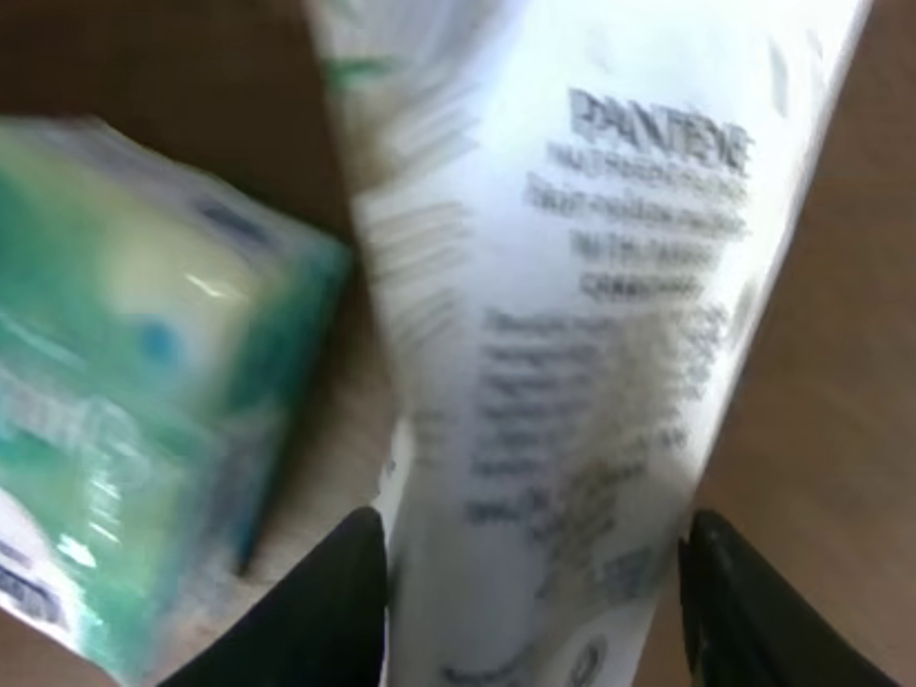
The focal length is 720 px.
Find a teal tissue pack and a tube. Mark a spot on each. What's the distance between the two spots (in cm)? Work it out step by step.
Teal tissue pack: pixel (130, 307), depth ≈ 9.9 cm
Tube: pixel (650, 7), depth ≈ 8.9 cm
Gap in the image plane ≈ 8.0 cm
Depth gap = 9.9 − 8.9 = 1.0 cm
Distance = √(gap in the image plane² + depth gap²) = √(8.0² + 1.0²) = 8.1 cm
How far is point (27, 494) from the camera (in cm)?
10.7
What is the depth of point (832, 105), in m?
0.099
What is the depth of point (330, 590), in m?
0.072
